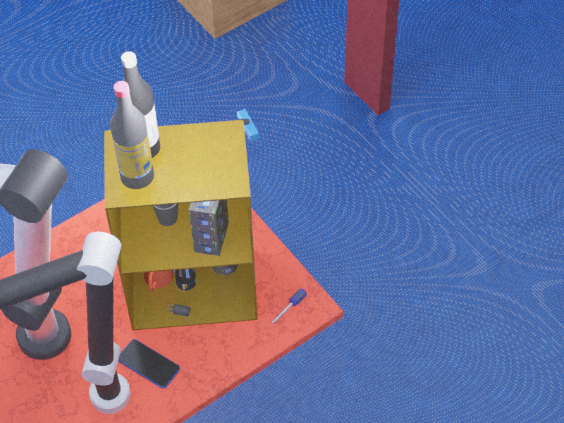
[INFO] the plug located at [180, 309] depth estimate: 3.14m
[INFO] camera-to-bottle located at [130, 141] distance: 2.59m
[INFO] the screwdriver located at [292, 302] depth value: 3.15m
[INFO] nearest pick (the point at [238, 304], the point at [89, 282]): The point at [89, 282]
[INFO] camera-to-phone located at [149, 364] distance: 3.07m
